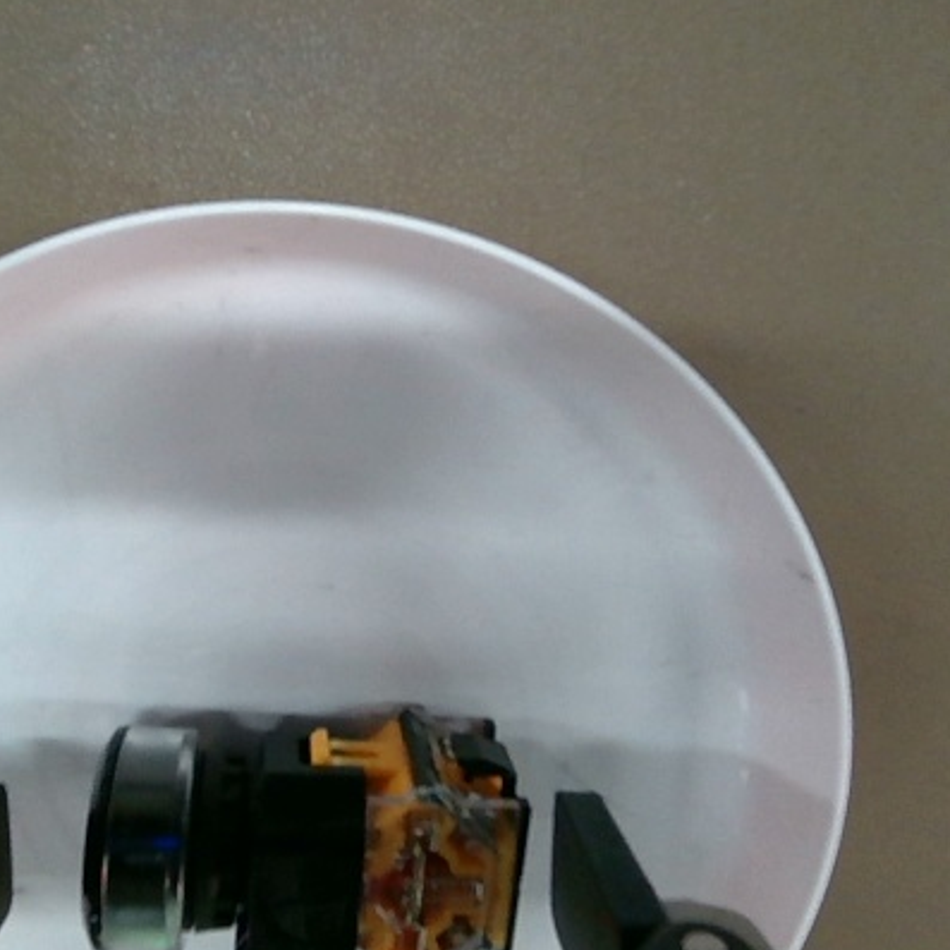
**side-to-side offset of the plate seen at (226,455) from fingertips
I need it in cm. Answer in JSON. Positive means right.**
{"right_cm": -0.9}

